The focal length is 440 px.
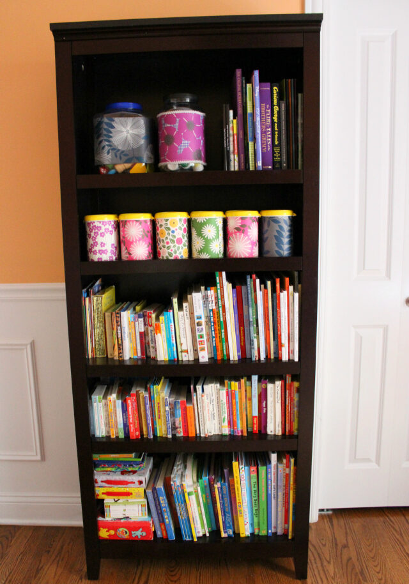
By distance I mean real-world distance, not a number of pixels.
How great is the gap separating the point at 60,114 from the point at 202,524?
1.46 m

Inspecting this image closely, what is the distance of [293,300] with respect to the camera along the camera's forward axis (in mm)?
1420

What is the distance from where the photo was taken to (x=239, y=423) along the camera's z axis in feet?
4.95

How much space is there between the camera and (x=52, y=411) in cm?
187

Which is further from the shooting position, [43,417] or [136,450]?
[43,417]

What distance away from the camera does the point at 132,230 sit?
1.41 meters

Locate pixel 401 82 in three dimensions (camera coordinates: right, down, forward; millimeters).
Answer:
(744, -792, 1647)

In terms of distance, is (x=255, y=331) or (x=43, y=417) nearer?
(x=255, y=331)

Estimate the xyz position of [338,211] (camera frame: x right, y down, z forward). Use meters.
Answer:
(0.53, -0.32, 1.73)

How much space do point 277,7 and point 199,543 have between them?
76.7 inches

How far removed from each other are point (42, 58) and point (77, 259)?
2.78ft

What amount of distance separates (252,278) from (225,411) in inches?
18.5

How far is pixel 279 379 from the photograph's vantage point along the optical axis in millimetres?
1514

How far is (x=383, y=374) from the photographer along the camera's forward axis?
6.03 feet

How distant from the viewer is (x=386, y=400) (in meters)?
1.85

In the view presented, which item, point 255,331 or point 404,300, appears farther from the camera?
point 404,300

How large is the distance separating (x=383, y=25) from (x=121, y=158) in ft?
3.70

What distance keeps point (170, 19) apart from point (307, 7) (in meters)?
0.62

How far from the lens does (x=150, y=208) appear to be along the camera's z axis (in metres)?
1.68

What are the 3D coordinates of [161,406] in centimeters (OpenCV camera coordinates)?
(-15, 39, 150)

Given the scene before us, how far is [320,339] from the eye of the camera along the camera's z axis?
176cm
